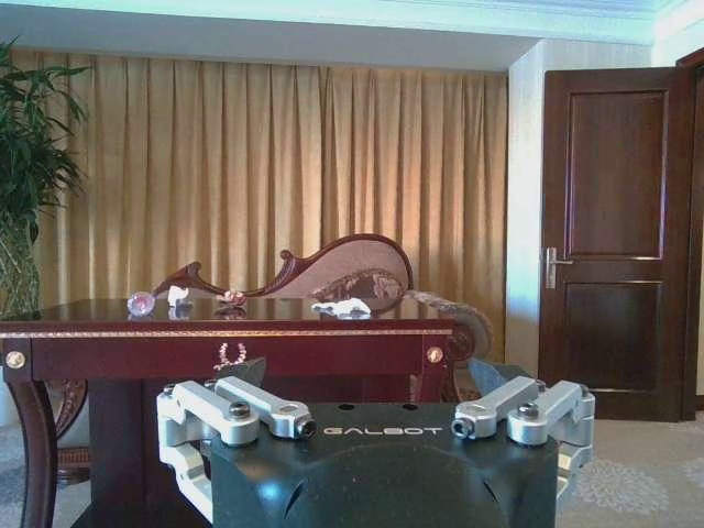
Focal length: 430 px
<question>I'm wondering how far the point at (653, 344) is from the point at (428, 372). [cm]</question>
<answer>~193.4 centimetres.</answer>
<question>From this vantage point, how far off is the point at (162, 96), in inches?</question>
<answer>~122.7 inches.</answer>
